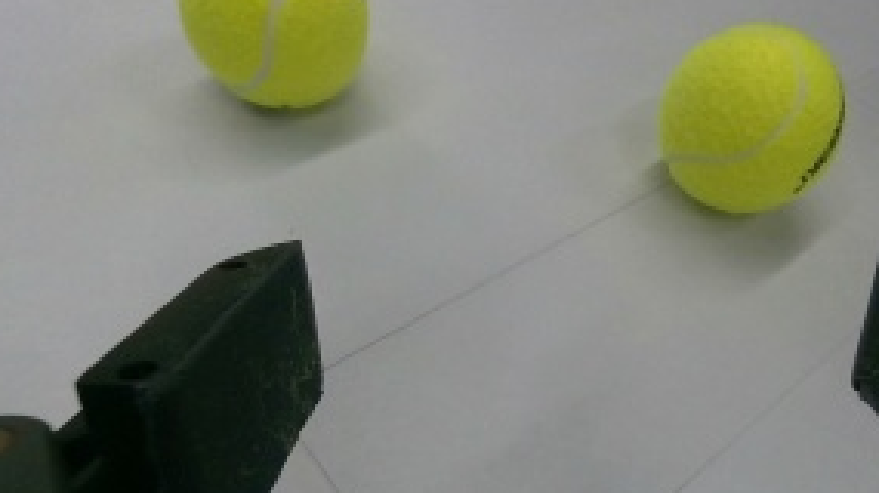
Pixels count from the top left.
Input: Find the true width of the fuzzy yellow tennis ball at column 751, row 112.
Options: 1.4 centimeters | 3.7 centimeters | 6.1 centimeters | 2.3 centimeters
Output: 6.1 centimeters
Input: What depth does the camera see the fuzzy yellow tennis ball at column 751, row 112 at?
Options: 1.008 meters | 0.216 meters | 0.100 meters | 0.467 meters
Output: 0.216 meters
